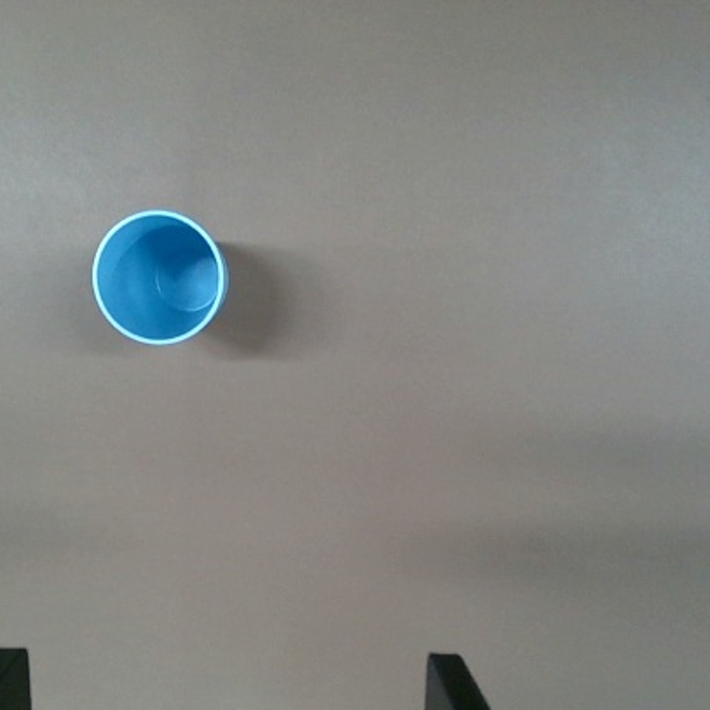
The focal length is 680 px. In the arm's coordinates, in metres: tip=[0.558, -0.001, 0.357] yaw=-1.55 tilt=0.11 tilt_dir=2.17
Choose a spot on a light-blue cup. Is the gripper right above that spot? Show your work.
Light-blue cup: pixel (159, 271)
Spot straight below the gripper: (302, 417)
Gap right in the picture: about -0.104 m
Gap up in the picture: about 0.110 m
Picture right, in the arm's axes = (cos(yaw), sin(yaw)) = (cos(-1.55), sin(-1.55)) = (0.021, -1.000)
Picture up, in the arm's axes = (-sin(yaw), cos(yaw)) = (1.000, 0.021)
Move = gap right * picture right + gap up * picture up = -0.104 * (0.021, -1.000) + 0.110 * (1.000, 0.021) = (0.108, 0.106) m
Target = tip + move = (0.558, -0.001) + (0.108, 0.106) = (0.666, 0.105) m
Distance to move = sqrt(0.108^2 + 0.106^2) = 0.151 m
Lined up (within 0.02 m)? 0.151 >= 0.02, so no
